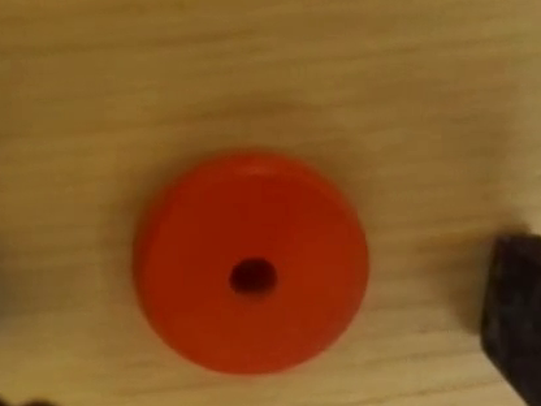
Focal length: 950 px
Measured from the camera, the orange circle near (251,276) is 15.7 cm away.
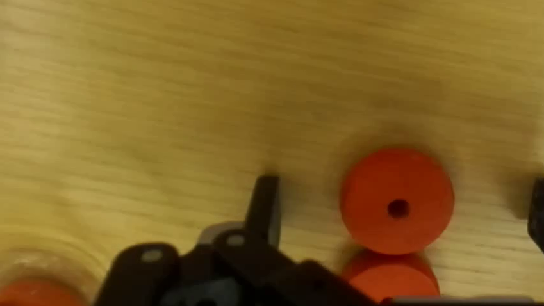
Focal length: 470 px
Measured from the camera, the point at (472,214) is 15.8 cm away.
